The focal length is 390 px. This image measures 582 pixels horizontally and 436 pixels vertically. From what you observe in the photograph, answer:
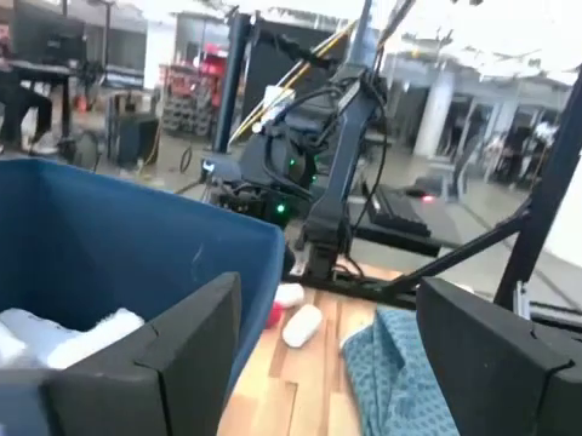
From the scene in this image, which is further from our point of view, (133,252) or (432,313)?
(133,252)

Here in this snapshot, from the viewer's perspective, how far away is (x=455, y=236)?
133.3 cm

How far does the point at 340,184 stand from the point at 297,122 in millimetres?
238

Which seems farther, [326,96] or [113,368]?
[326,96]

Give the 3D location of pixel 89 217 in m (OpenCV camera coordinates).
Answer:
(-0.189, -0.001, 0.367)

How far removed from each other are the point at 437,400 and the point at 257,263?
36.5 centimetres

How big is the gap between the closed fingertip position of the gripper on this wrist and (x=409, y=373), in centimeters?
50.7

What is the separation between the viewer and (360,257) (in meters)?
1.315

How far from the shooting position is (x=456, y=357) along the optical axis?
0.273 feet

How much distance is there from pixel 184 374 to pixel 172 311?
0.017m

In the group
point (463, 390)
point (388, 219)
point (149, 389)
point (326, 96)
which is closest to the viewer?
point (149, 389)

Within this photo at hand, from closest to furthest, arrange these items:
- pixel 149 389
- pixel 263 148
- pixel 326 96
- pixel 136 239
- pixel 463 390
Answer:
pixel 149 389 → pixel 463 390 → pixel 136 239 → pixel 263 148 → pixel 326 96

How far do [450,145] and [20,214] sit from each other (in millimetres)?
4785

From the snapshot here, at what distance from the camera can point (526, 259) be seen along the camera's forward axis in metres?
0.804

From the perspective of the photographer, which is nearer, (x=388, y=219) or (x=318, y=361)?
(x=318, y=361)

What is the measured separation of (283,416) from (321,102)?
431mm

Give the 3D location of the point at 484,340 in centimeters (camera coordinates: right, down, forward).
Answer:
(3.6, 2.3, 7.3)

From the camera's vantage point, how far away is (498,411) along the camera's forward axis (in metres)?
0.069

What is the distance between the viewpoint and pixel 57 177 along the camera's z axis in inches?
14.50

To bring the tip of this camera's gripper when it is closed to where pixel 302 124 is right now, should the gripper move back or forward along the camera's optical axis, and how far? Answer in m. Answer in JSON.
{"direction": "forward", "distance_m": 0.419}

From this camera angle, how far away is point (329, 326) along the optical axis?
711mm

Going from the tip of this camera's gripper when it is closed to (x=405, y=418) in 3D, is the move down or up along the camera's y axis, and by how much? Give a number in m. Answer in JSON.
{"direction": "down", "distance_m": 0.228}

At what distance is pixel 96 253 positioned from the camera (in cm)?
37.2

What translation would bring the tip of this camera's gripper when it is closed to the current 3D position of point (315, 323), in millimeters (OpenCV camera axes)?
(31, 160, 554)

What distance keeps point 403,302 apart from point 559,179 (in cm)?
38.5

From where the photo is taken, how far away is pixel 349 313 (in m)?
0.770

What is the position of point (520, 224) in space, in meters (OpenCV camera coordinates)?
(0.464, 0.014, 0.786)
